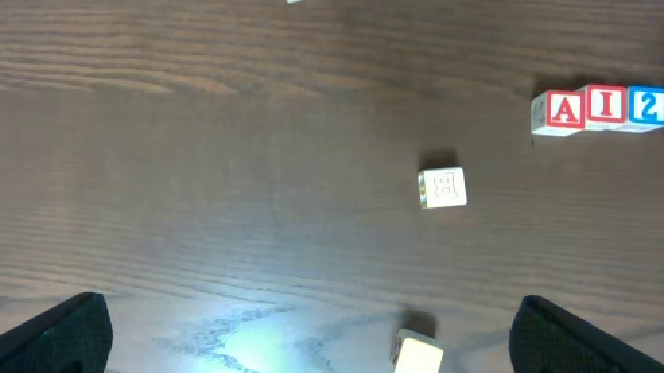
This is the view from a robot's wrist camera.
how far is the pale block at (418, 354) off the gripper centerline, left or right? Reply in plain English.
=> To be in line with the pale block at (418, 354), the fingertips should slide 8.5 centimeters to the right.
What forward distance along the approach axis separates the fingertips from the pale block at (418, 354)? Reply in plain English.
=> Counting only the direction the gripper points, the pale block at (418, 354) is ahead of the jaw tips by 16.0 centimeters.
Check the wrist cam and decide if the hand goes up or down to aim at the pale block at (418, 354). Reply in plain English.
=> To be aimed dead at the pale block at (418, 354), I should move in my camera view down.
